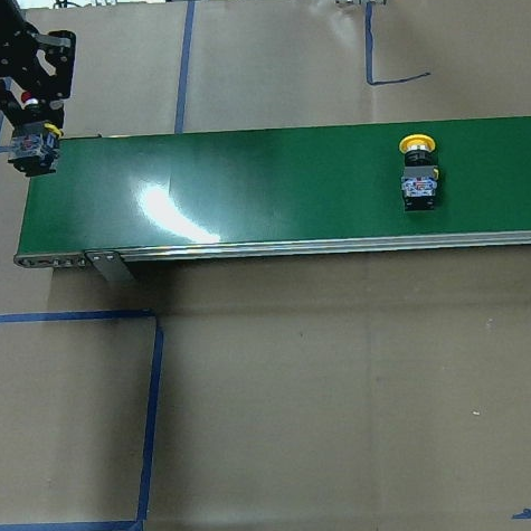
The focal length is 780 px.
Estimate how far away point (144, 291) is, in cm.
90.7
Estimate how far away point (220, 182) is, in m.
0.882
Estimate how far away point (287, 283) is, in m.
0.903
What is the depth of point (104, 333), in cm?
89.2
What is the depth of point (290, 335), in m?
0.874
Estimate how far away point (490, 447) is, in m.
0.811
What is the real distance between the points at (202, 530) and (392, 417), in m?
0.227
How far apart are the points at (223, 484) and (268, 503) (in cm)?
5.2
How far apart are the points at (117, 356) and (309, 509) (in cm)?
27.9
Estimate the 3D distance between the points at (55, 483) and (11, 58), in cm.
42.7
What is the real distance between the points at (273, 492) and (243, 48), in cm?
59.7
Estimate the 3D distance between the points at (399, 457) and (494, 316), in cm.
19.3
